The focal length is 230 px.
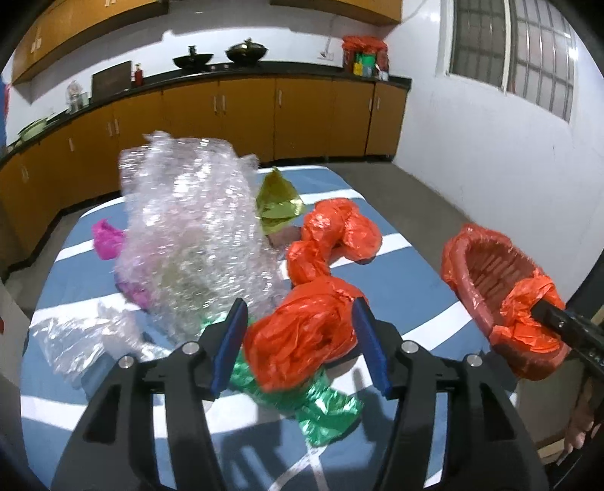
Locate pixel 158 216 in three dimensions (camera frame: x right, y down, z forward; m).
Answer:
(-0.109, -0.023, 0.152)

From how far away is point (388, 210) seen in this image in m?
1.35

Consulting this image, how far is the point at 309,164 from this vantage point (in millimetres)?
1801

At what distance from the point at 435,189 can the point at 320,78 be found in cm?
123.5

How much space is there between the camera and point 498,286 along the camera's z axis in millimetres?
352

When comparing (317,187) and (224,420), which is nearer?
(224,420)

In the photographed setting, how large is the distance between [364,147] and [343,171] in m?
0.35

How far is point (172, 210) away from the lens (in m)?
0.16

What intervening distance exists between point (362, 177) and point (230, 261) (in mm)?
1687

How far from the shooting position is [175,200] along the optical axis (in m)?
0.17

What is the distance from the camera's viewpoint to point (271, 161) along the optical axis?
64.83 inches

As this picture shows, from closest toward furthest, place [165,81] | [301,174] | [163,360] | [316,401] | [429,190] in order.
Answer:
[163,360] → [316,401] → [301,174] → [165,81] → [429,190]

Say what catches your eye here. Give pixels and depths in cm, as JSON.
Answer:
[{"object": "blue striped table", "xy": [407, 264], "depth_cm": 26.5}, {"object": "pink scrap", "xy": [107, 237], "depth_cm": 16.1}, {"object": "big bubble wrap sheet", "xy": [188, 234], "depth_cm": 16.8}, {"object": "green foil wrapper", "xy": [320, 404], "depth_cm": 11.8}, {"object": "long twisted orange plastic bag", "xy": [302, 336], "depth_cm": 11.5}, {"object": "yellow-green foil bag", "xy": [278, 204], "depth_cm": 26.4}]

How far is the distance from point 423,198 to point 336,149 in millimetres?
789

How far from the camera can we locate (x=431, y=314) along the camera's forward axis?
20.7 cm

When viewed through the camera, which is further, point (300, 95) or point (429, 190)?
point (429, 190)

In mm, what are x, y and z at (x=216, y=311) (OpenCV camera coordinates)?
(-66, 50, 167)

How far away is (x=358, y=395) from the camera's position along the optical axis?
0.15 meters
